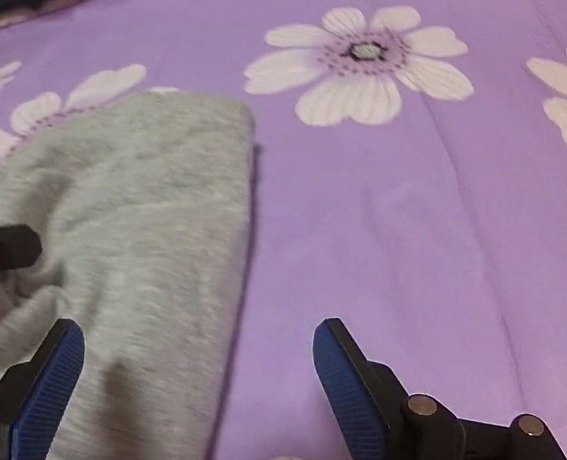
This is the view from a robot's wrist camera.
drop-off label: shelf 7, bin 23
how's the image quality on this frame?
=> a bit soft and blurry, evenly lit
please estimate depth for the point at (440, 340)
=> About 19.5 cm.
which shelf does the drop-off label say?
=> The label says shelf 7.
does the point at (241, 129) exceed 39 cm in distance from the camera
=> No.
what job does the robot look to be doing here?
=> It looks to be handling or folding a piece of cloth on a flat surface.
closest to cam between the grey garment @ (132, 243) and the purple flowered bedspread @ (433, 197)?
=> Closer: the grey garment
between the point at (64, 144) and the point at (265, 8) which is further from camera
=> The point at (265, 8) is further.
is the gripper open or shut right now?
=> open
